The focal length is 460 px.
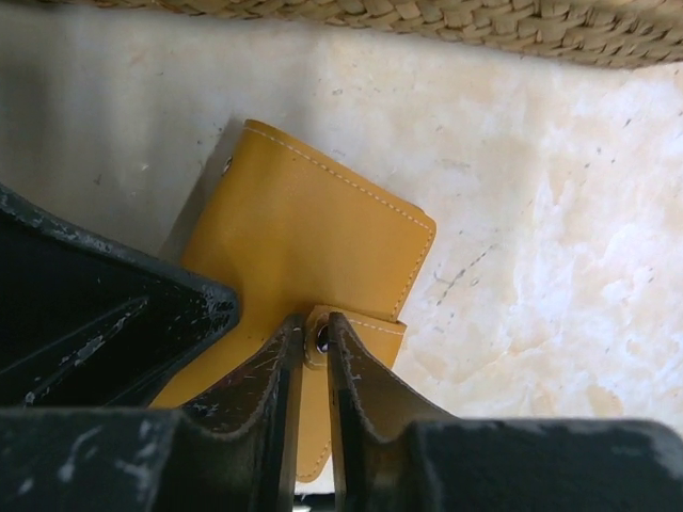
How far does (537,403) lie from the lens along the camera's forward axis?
212 millimetres

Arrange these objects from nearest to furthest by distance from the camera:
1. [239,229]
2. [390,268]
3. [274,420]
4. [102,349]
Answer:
[274,420]
[102,349]
[239,229]
[390,268]

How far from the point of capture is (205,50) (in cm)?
14.0

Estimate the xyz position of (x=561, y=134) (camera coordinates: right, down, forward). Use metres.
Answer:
(0.089, -0.049, 0.190)

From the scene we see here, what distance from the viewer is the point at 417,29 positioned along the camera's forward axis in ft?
0.471

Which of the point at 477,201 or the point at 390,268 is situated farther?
the point at 477,201

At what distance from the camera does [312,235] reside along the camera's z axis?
0.142 metres

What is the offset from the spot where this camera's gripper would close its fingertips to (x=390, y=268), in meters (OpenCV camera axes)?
(0.025, -0.017, 0.007)

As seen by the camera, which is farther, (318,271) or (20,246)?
(318,271)

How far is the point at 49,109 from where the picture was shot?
0.128 metres

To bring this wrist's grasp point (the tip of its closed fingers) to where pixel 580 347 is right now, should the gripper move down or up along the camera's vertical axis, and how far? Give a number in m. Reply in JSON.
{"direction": "down", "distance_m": 0.020}

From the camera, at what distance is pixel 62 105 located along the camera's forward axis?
129mm

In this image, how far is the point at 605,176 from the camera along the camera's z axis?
0.660 ft

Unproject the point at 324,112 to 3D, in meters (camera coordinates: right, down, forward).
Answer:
(-0.006, -0.048, 0.155)

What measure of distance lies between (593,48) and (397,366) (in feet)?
0.421

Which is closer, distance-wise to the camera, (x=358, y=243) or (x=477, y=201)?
(x=358, y=243)

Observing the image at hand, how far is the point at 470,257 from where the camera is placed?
186mm

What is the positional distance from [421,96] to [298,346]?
101 millimetres

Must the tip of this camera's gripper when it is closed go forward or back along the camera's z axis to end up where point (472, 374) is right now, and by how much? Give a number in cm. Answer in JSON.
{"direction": "forward", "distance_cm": 4.8}

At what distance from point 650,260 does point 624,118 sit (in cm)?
6.8

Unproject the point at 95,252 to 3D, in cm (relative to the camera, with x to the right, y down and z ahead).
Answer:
(-4.8, -0.1, 8.8)

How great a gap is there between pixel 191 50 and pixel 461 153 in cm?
10.1

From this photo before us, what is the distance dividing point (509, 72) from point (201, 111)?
11.5cm

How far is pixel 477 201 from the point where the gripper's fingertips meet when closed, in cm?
8.2

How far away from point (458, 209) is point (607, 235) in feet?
0.258

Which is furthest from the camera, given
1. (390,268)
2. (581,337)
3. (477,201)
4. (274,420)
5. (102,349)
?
(581,337)

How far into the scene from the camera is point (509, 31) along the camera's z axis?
0.137m
